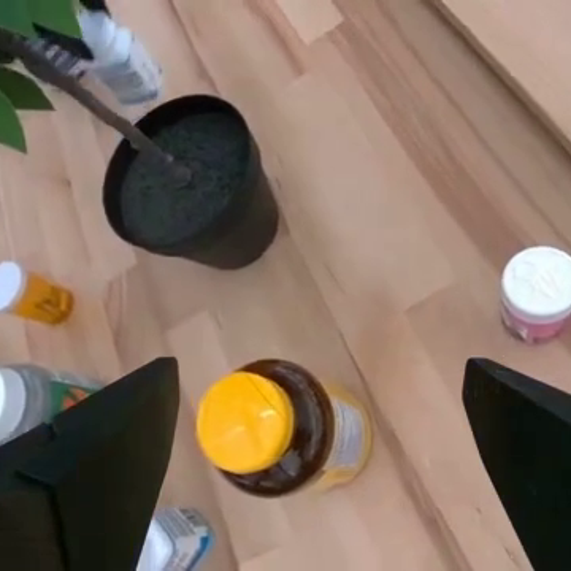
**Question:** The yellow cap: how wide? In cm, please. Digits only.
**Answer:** 4.7

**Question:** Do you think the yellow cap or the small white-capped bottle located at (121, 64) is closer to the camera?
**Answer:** yellow cap

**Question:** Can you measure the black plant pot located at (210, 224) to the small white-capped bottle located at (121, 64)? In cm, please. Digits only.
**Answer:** 21.5

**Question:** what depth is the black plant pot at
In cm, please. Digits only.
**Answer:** 33.9

